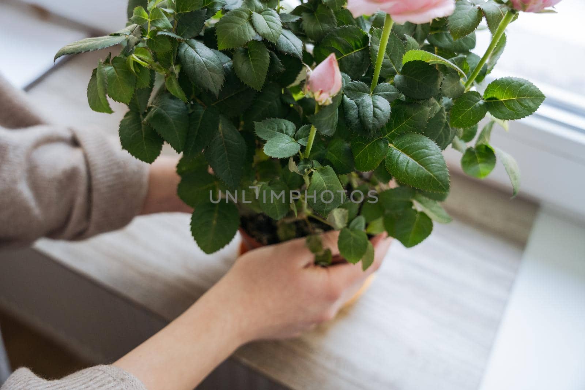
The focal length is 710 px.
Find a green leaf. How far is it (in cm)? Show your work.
Location: (227, 153)
Edges: (224, 117), (230, 188)
Span in the image = √((230 − 224)² + (188 − 117)²) = 71 px
Real span ≈ 4.8 cm
Distance from the camera = focal length × real span / span in the image = 710 × 4.8 / 71 = 48.0 cm
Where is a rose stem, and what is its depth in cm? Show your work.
Location: (490, 48)
Edges: (465, 90), (512, 11)
Span in the image = √((512 − 465)² + (90 − 11)²) = 92 px
Real span ≈ 5.8 cm
Distance from the camera = focal length × real span / span in the image = 710 × 5.8 / 92 = 44.8 cm
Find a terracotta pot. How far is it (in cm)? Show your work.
Location: (256, 245)
Edges: (241, 239), (370, 283)
Span in the image = √((370 − 241)² + (283 − 239)²) = 136 px
Real span ≈ 12.3 cm
Distance from the camera = focal length × real span / span in the image = 710 × 12.3 / 136 = 64.2 cm
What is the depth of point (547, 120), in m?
0.66
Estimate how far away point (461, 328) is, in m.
0.63
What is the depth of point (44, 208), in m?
0.61
